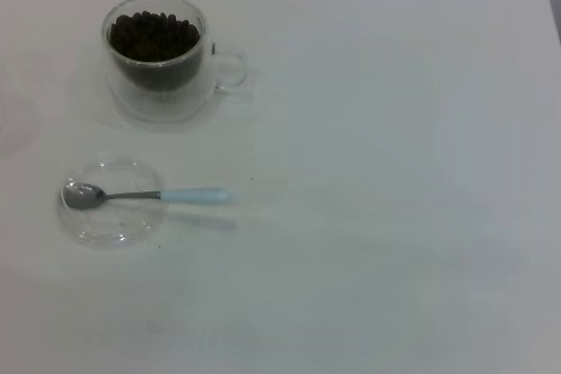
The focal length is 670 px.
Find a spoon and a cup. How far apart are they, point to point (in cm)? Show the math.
Spoon: at (81, 196), depth: about 55.7 cm
Cup: at (159, 91), depth: about 58.6 cm
Offset across the image: about 11.1 cm
Depth offset = 58.6 - 55.7 = 2.9 cm
Distance = sqrt(offset across the image^2 + depth offset^2) = sqrt(11.1^2 + 2.9^2) = 11.5 cm
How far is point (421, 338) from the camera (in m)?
0.508
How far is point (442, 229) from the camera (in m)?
0.560
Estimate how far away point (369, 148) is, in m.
0.603
